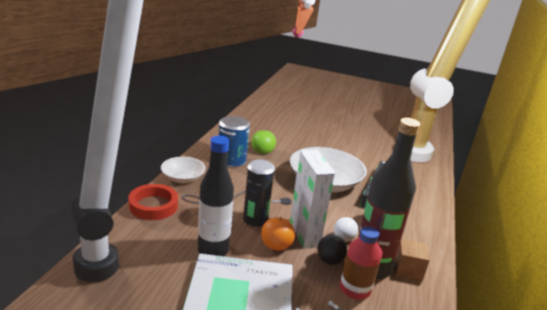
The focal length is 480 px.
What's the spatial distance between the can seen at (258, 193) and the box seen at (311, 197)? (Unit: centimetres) Roughly 11.2 cm
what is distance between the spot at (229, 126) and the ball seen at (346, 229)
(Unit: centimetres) Roughly 38.5 cm
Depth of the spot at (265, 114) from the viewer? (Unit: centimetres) Roughly 150.7 cm
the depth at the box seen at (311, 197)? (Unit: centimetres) Roughly 88.6 cm
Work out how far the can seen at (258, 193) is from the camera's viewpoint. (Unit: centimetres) Roughly 93.7 cm
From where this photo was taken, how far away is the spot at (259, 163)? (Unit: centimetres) Roughly 94.4 cm
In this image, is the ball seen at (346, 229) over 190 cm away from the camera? No
